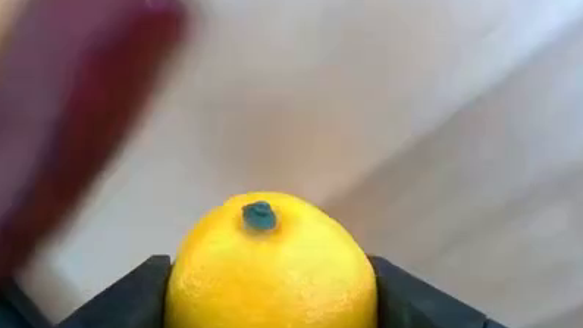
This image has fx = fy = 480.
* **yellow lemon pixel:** [268, 309]
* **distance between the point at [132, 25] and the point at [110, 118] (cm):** 3.0
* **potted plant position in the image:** can't see any potted plant
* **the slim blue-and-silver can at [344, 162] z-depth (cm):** no slim blue-and-silver can visible
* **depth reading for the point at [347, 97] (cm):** 13.4
